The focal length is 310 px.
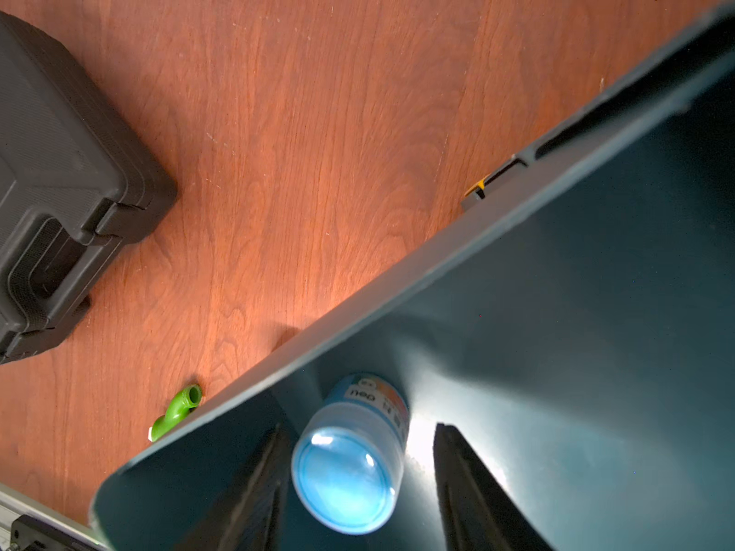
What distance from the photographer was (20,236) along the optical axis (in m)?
0.24

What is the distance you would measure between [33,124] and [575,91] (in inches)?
16.15

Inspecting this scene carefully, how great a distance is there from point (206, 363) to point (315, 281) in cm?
13.6

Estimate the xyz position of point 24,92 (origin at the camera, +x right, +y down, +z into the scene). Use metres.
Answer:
(-0.268, -0.134, 0.234)

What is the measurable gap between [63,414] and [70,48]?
1.158 feet

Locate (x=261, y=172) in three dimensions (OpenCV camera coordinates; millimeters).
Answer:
(-92, -83, 264)

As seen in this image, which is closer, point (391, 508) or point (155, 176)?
point (391, 508)

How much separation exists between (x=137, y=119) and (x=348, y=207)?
0.21 meters

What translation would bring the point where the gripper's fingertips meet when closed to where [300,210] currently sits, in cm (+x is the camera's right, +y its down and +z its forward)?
(-5.7, -10.1, 16.8)

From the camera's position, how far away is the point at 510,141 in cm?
23.3

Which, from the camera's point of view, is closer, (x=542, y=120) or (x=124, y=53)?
(x=542, y=120)

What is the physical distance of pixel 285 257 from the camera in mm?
272

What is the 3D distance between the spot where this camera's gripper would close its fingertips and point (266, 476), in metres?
0.03

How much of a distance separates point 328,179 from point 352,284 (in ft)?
0.28

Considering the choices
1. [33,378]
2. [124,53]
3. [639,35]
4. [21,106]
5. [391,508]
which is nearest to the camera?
[391,508]

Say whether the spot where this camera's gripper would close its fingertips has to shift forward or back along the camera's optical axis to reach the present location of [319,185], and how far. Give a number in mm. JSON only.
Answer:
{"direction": "forward", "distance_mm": 162}

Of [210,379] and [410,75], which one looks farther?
[210,379]

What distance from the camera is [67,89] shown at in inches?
9.45

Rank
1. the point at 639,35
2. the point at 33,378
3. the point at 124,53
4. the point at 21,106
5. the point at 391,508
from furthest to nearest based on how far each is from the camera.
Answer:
the point at 33,378 > the point at 124,53 > the point at 21,106 > the point at 639,35 > the point at 391,508

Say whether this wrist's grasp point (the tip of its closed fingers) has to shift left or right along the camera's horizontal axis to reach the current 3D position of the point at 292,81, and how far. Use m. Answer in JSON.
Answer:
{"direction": "left", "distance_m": 0.060}

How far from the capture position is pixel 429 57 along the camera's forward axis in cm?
23.2

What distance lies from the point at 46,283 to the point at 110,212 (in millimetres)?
104

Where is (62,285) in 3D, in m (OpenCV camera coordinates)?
(-0.273, 0.009, 0.273)

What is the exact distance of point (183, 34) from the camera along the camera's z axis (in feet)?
0.85

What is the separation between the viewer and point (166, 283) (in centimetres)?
29.4

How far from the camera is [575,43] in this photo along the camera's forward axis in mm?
217

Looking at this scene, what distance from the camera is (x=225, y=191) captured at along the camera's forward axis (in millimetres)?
272
